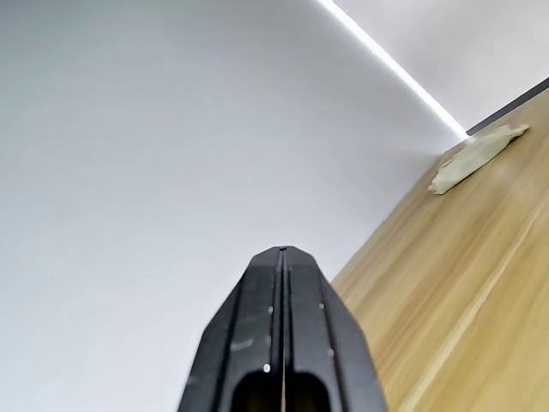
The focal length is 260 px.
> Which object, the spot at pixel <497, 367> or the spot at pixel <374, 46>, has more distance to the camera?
The spot at pixel <374, 46>
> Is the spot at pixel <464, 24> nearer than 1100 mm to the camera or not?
Yes
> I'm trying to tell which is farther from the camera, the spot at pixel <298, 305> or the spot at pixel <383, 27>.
The spot at pixel <383, 27>
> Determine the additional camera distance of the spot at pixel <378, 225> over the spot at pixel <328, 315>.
Approximately 733 mm
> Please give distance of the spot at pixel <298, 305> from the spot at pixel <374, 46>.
Approximately 1045 mm
